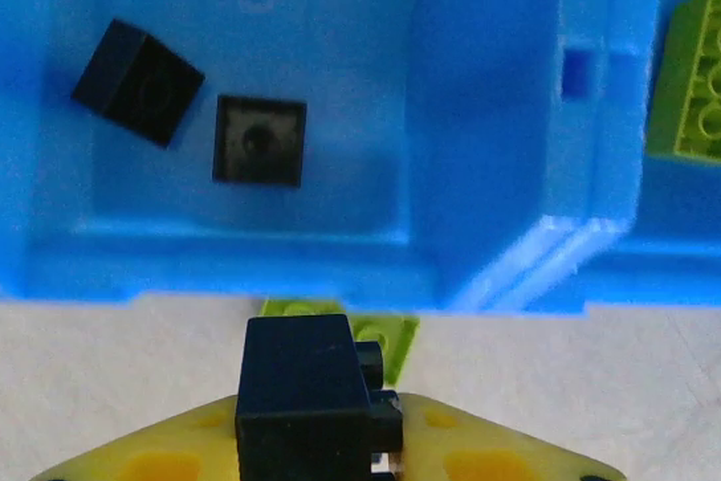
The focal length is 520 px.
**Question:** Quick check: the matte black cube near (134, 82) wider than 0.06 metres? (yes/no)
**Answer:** no

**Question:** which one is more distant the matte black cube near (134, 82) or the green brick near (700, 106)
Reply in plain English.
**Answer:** I think the green brick.

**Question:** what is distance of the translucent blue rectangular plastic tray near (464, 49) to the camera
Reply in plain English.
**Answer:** I'd say 0.156 metres.

